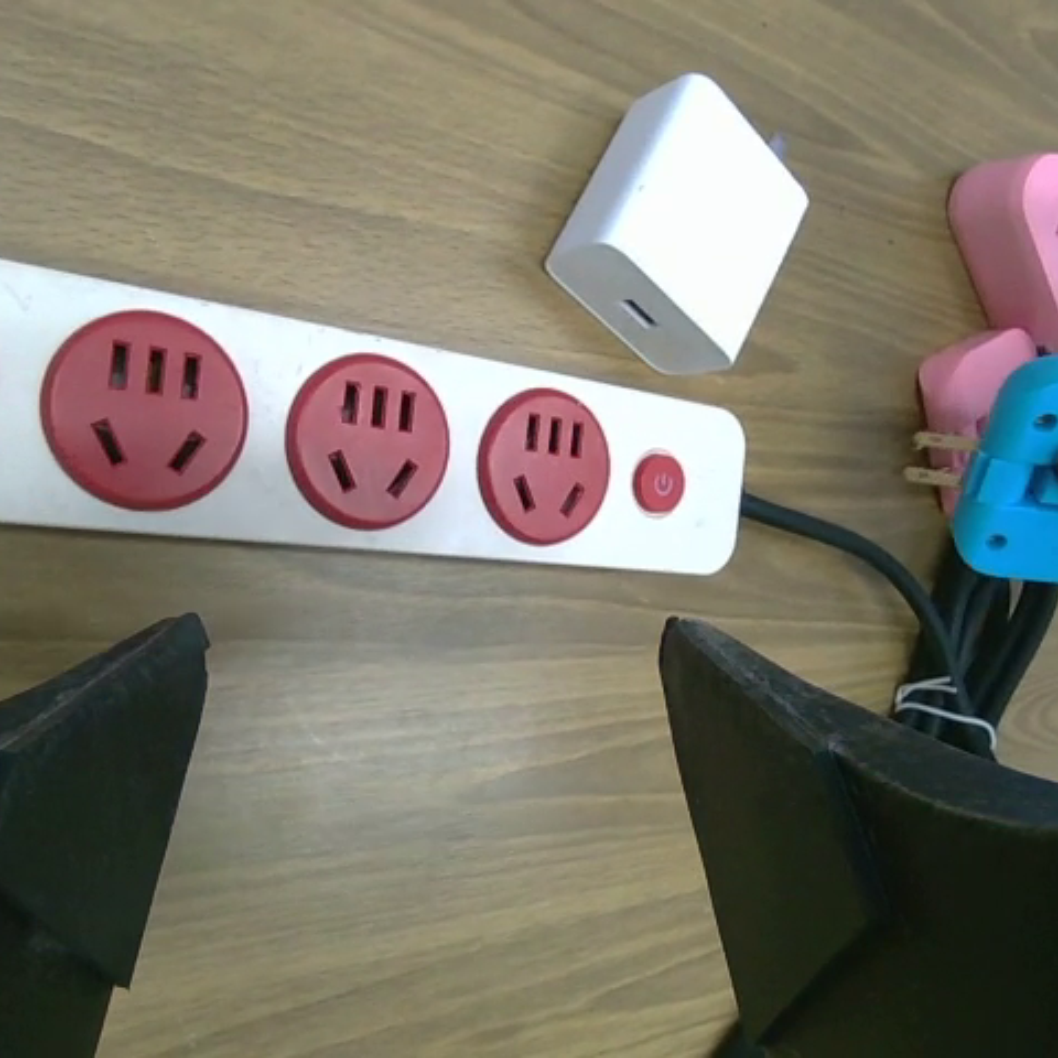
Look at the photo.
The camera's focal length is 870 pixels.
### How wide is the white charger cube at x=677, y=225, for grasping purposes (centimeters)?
5.7 centimeters.

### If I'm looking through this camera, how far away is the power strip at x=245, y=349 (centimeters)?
16.8 centimeters.

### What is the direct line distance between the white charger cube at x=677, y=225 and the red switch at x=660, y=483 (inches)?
2.6 inches.

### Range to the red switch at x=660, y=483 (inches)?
8.7 inches.

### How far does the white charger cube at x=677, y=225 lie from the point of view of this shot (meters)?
0.217 meters.

